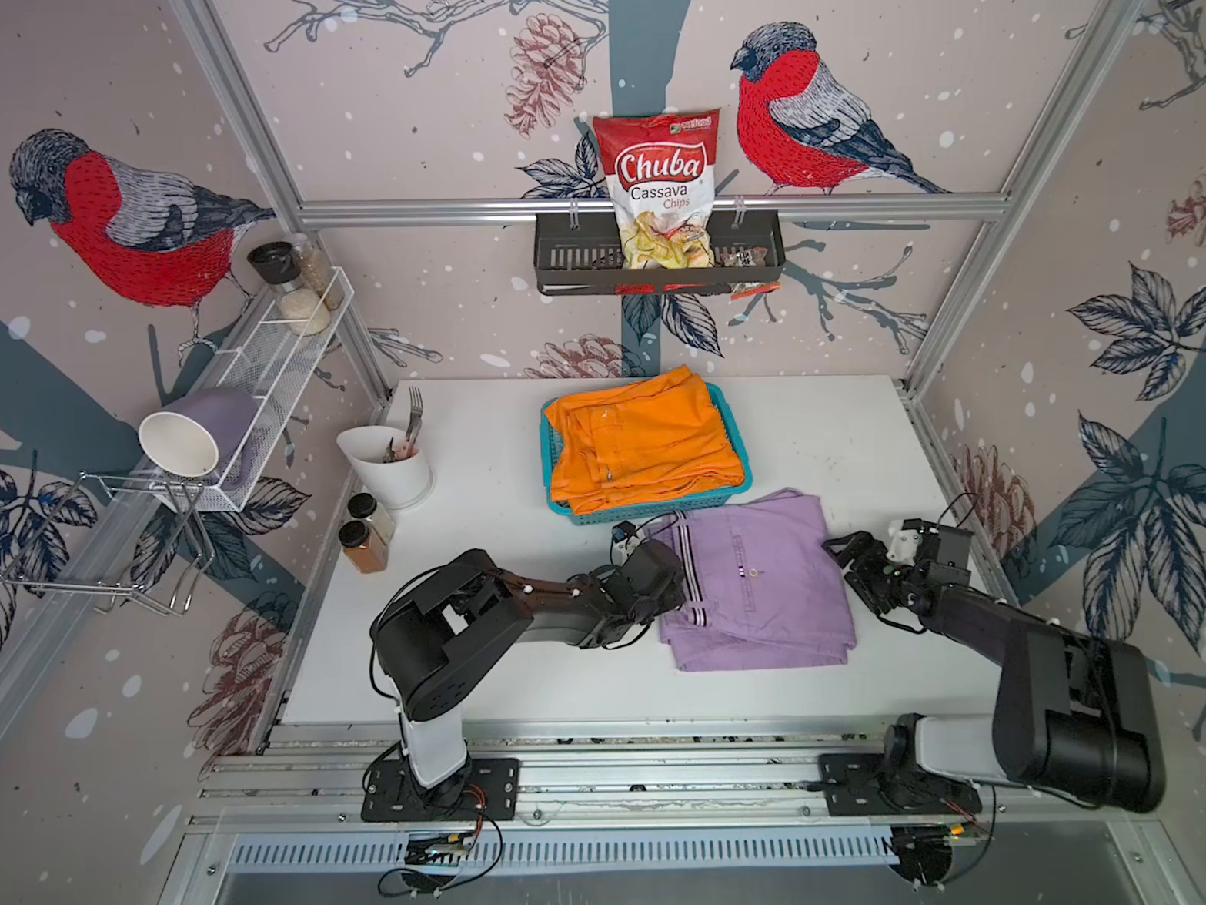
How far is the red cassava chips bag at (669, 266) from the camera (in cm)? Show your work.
Physical span ≈ 14.2 cm
Edge pixels: (625, 270), (713, 262)
Span in pixels = √((713 − 625)² + (270 − 262)²) = 88 px
Focal length ≈ 560 px
Distance = focal length × physical span / span in pixels = 560 × 14.2 / 88 = 90.4 cm
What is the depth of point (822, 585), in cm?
91.1
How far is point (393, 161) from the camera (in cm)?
91.1
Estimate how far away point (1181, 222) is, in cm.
67.0
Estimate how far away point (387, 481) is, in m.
0.979
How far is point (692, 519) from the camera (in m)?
0.990
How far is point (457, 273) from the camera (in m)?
1.078
